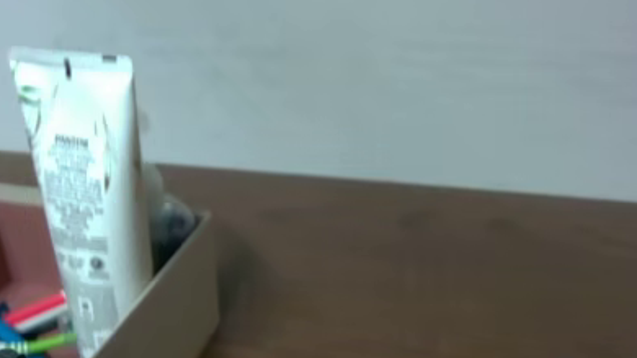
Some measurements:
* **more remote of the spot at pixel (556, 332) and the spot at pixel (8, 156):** The spot at pixel (8, 156).
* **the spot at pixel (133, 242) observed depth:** 0.265 meters.
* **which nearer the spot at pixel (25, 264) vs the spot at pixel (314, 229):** The spot at pixel (25, 264).
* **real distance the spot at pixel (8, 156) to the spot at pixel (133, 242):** 0.511 meters.
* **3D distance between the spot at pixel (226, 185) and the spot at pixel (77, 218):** 0.347 meters.
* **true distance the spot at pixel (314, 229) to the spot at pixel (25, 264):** 0.256 meters.
